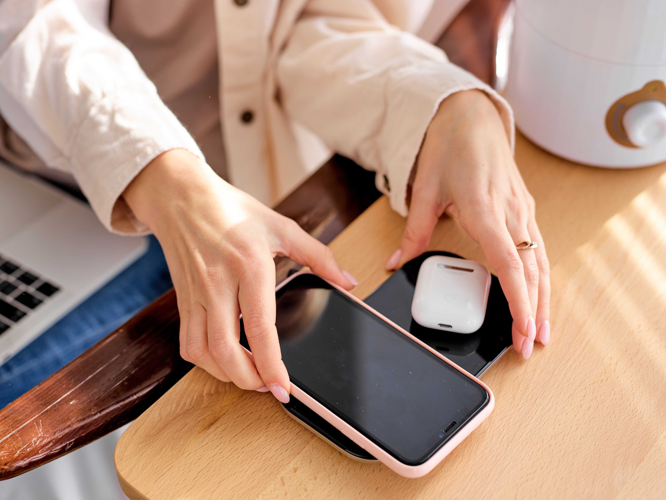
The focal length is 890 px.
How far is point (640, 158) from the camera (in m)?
0.599
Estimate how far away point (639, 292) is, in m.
0.530
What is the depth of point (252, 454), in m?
0.469
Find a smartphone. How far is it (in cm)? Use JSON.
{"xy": [375, 377], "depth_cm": 48.1}
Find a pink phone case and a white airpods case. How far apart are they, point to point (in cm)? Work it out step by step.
Pink phone case: at (370, 443), depth ≈ 45.2 cm
White airpods case: at (450, 294), depth ≈ 51.5 cm
Difference in the image plane ≈ 9.1 cm
Depth difference = 51.5 - 45.2 = 6.3 cm
Straight-line distance = √(difference in the image plane² + depth difference²) = √(9.1² + 6.3²) = 11.1 cm
